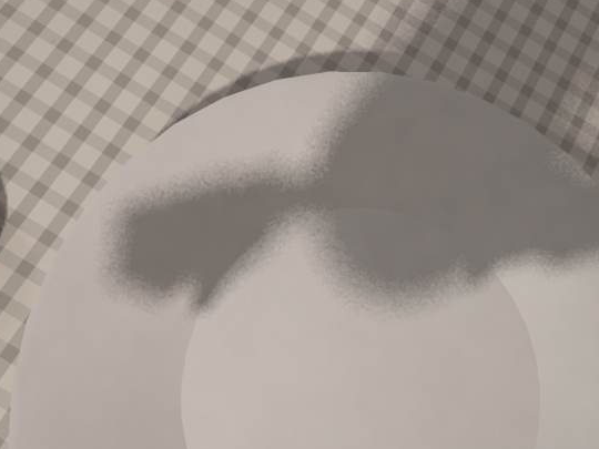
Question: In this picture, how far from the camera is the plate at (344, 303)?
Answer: approximately 8.0 inches

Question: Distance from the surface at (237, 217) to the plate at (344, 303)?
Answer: approximately 2.1 inches

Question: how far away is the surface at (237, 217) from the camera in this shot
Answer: approximately 7.9 inches

